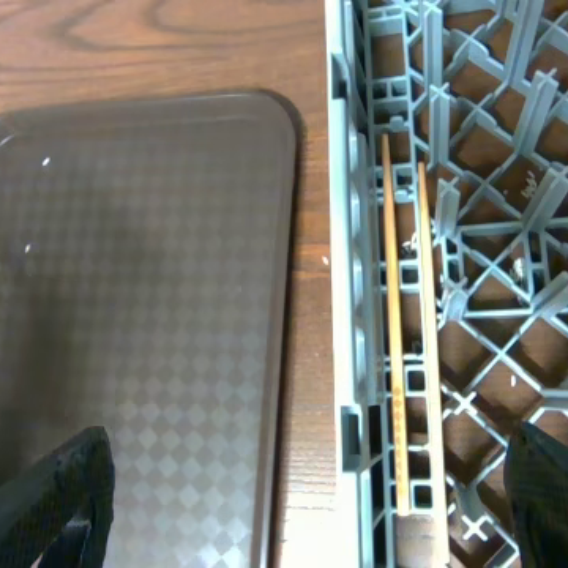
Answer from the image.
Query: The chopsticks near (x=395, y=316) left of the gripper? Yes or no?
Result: no
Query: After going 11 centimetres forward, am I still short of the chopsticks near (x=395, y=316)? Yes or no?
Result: yes
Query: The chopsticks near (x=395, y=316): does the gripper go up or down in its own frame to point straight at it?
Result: down
